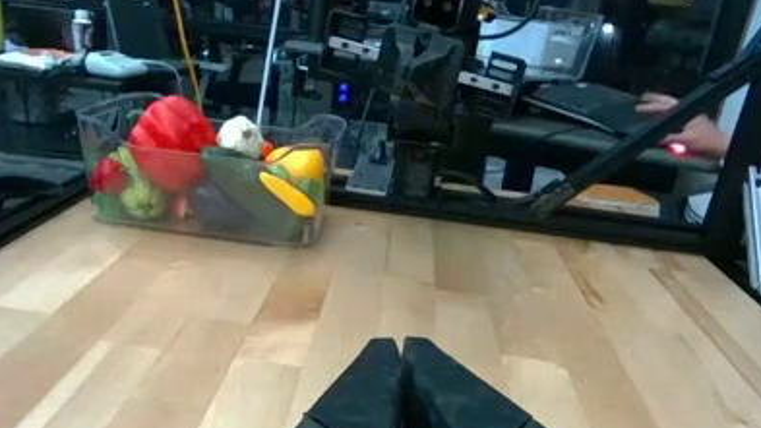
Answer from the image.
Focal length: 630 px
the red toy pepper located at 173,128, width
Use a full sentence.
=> The estimated width of the red toy pepper located at 173,128 is 0.083 meters.
